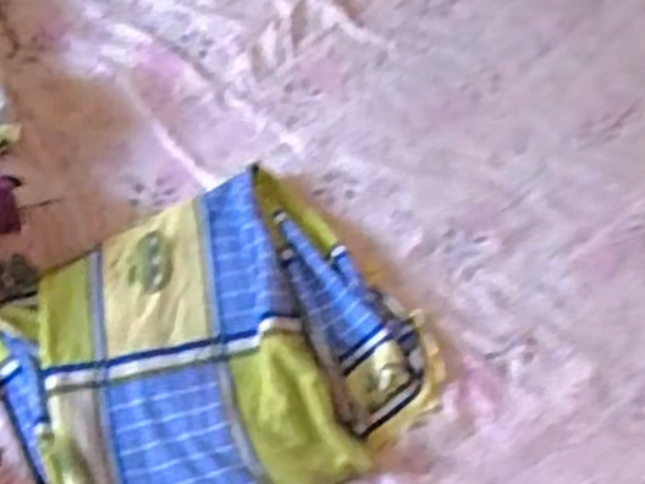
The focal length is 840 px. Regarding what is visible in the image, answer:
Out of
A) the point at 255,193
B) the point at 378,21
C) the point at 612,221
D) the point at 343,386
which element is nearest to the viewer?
the point at 343,386

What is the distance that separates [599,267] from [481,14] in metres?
0.446

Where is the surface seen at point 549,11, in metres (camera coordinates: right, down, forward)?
(0.335, -0.343, 1.302)

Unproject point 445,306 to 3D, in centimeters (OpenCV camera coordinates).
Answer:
(14.6, 7.8, 102.7)

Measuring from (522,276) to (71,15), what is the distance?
72.0cm

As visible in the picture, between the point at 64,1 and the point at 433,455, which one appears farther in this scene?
the point at 64,1

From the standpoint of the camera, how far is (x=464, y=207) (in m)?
1.097

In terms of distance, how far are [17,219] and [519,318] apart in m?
0.602

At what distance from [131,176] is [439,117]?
0.431 m

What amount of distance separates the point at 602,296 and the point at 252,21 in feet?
1.992

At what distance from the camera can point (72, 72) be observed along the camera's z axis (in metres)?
1.134

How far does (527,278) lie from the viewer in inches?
41.74

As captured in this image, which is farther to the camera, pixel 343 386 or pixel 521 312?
pixel 521 312

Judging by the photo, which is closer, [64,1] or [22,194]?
[22,194]

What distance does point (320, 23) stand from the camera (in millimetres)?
1239

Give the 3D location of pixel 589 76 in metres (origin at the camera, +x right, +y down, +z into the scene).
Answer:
(0.376, -0.234, 1.240)

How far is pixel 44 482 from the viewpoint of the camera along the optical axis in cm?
84.2

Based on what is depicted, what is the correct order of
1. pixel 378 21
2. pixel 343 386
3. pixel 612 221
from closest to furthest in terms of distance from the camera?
pixel 343 386, pixel 612 221, pixel 378 21

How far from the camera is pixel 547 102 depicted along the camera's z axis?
1.206 metres

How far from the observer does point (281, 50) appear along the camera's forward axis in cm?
121.1

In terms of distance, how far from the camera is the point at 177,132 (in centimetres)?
112.7

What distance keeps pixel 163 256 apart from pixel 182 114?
10.23 inches

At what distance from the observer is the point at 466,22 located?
1296mm
